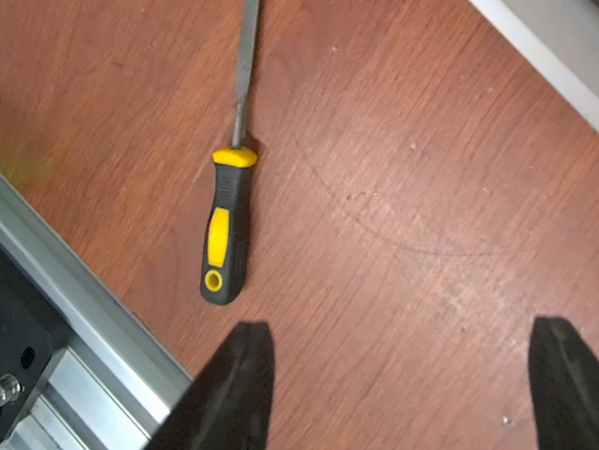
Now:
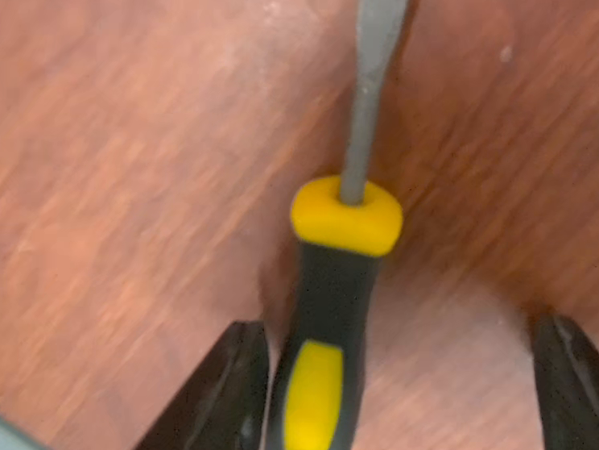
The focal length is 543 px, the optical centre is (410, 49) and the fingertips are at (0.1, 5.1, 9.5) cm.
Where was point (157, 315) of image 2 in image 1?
[170, 220]
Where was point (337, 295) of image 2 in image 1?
[226, 184]
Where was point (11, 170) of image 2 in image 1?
[122, 155]
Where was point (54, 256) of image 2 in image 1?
[133, 193]
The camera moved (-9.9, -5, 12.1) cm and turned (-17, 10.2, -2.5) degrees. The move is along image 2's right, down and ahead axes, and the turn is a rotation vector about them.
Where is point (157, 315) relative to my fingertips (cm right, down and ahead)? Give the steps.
Match in image 1: (170, 220)
Lens distortion: small
Without the rotation = (170, 220) rotated by (17, -10.2, 2.5) degrees = (54, 48)
Shift in y = 48 − 315 = -267 px
Pixels from centre = 48 − 49 = -1 px
Depth = (focal length × move down − pixels from centre × move ahead) / shift = (543 × (-5) − (-1) × 12.1) / (-267) = (-2715 − (-12.1)) / (-267) = -2702.9 / (-267) = 10.1 cm
Right of the camera ≈ -4.7 cm
Down from the camera ≈ 4.6 cm
From the fingertips = (right, down, depth) − fingertips = (-4.7, 4.6, 10.1) − (0.1, 5.1, 9.5) = (-4.8, -0.5, 0.6) cm
Between the fingers? maybe
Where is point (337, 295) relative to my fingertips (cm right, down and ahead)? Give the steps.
Match in image 1: (226, 184)
Lens distortion: small
Without the rotation = (226, 184) rotated by (17, -10.2, 2.5) degrees = (114, 13)
Shift in y = 13 − 295 = -282 px
Pixels from centre = 13 − 49 = -36 px
Depth = (focal length × move down − pixels from centre × move ahead) / shift = (543 × (-5) − (-36) × 12.1) / (-282) = (-2715 − (-435.6)) / (-282) = -2279.4 / (-282) = 8.1 cm
Right of the camera ≈ -1.1 cm
Down from the camera ≈ 3.4 cm
From the fingertips = (right, down, depth) − fingertips = (-1.1, 3.4, 8.1) − (0.1, 5.1, 9.5) = (-1.2, -1.7, -1.4) cm
Between the fingers? no
